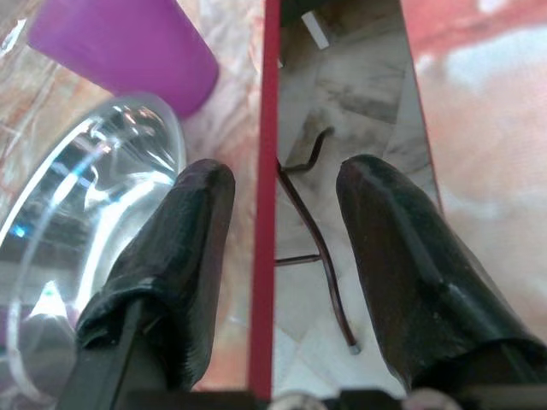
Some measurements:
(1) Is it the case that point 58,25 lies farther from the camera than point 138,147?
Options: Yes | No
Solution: No
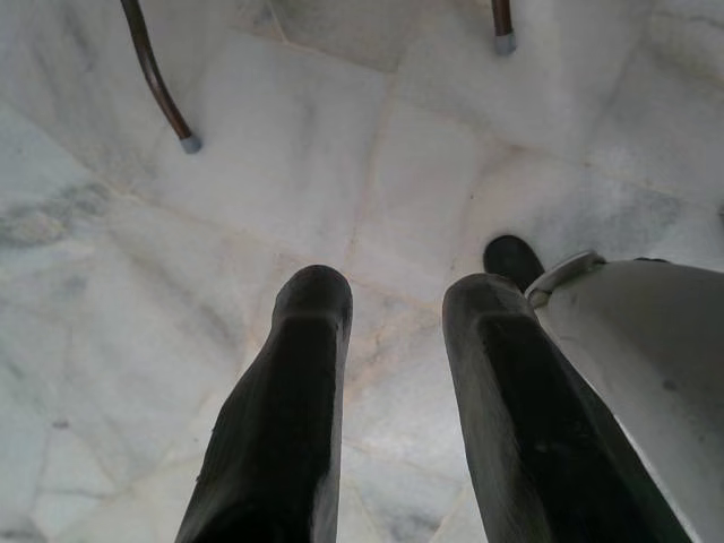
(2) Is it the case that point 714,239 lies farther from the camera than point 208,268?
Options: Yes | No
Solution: No
